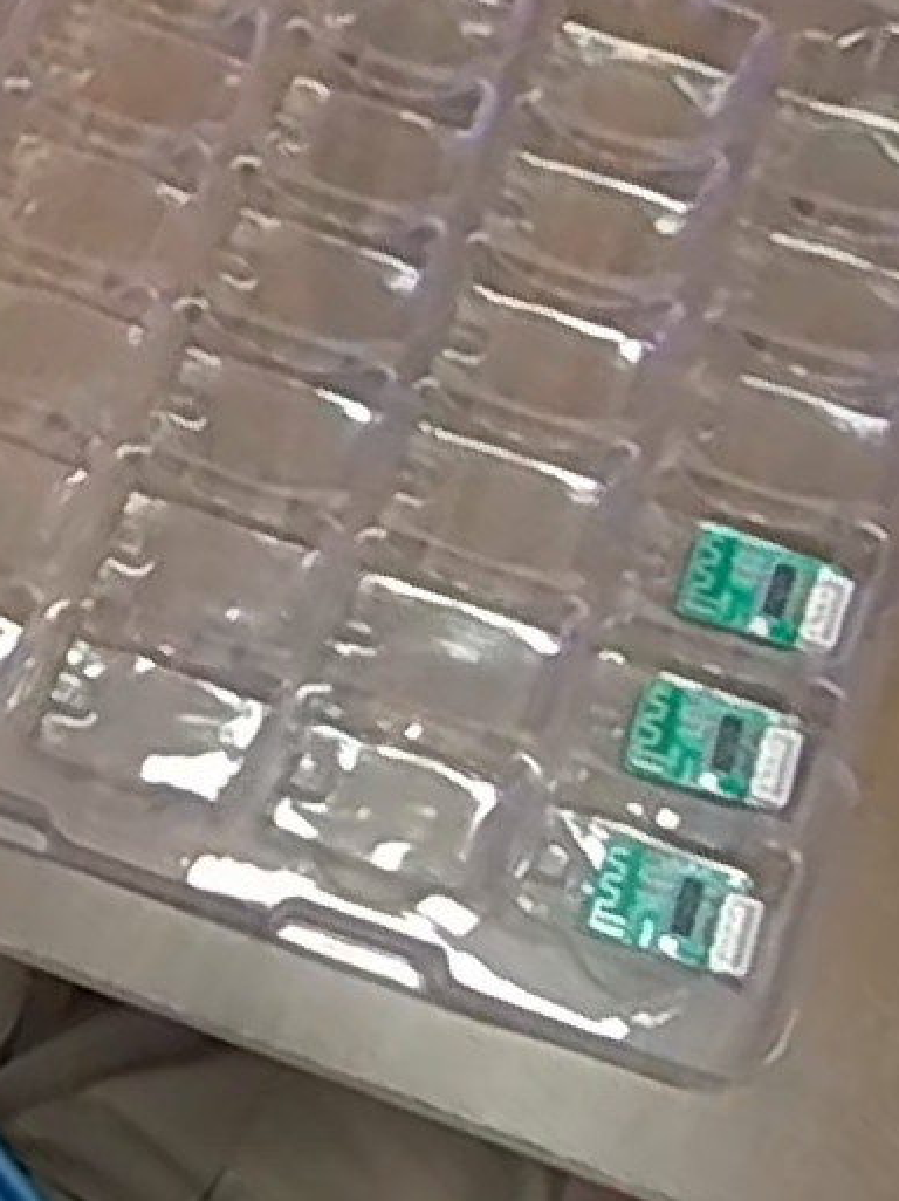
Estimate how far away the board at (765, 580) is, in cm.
32.1
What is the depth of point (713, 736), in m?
0.313
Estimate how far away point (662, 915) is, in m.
0.306
